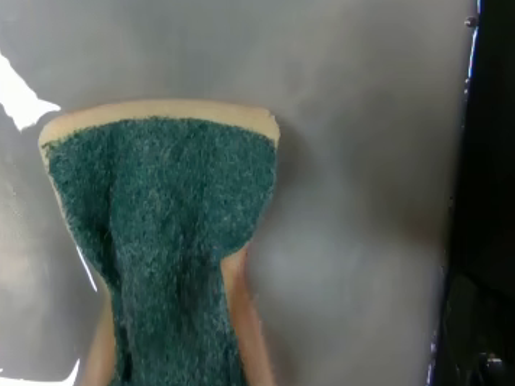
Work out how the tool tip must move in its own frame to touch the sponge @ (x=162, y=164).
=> left: 0.4 inches, up: 0.8 inches, forward: 0.7 inches
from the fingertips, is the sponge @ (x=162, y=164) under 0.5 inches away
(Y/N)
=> N
